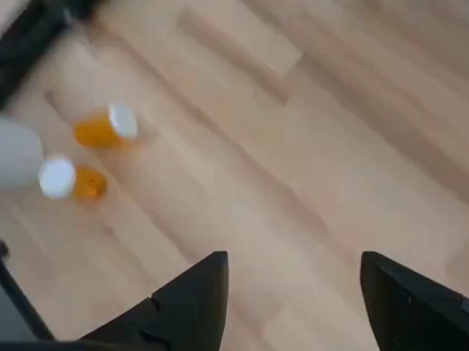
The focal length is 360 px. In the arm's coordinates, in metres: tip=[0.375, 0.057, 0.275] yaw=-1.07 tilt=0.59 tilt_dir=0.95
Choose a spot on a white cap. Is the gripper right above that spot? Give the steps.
White cap: at (58, 173)
Going straight down, the gripper lands at: (350, 263)
Error right in the picture ≈ -0.312 m
Error up in the picture ≈ 0.099 m
Picture right, in the arm's axes = (cos(yaw), sin(yaw)) = (cos(-1.07), sin(-1.07)) = (0.480, -0.877)
Picture up, in the arm's axes = (-sin(yaw), cos(yaw)) = (0.877, 0.480)
Move = error right × picture right + error up × picture up = -0.312 × (0.480, -0.877) + 0.099 × (0.877, 0.480) = (-0.063, 0.321) m
New position = tip + move = (0.375, 0.057) + (-0.063, 0.321) = (0.312, 0.378) m
Length of the move = √((-0.063)² + 0.321²) = 0.327 m
Lined up (within 0.02 m)? 0.327 ≥ 0.02, so no
